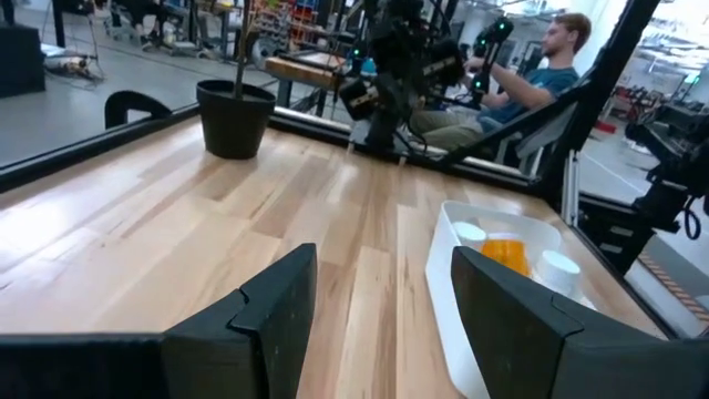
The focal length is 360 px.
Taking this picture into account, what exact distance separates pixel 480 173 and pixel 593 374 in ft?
2.39

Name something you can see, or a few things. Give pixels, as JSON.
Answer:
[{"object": "person", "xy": [532, 77]}]

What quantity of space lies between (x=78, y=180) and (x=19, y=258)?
0.15m

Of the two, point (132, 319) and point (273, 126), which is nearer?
point (132, 319)

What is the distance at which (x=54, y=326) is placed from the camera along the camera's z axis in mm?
242

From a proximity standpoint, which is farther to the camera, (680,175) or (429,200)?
(680,175)

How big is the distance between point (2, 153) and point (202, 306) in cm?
270.8

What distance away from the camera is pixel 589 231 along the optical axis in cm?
75.5

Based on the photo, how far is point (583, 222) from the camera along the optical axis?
0.75 m

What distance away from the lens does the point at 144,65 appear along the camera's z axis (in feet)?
14.61

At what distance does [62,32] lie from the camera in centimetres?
407.1

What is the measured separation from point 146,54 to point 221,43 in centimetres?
102.8

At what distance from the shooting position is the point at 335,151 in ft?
2.33

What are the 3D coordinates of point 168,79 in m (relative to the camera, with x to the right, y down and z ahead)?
(-2.183, -1.428, 4.123)

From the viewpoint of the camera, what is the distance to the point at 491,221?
1.331 feet

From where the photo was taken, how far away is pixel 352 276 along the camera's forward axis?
0.37 m

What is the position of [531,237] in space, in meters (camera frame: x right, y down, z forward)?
(0.196, 0.040, 0.403)

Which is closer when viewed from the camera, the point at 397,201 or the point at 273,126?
the point at 397,201
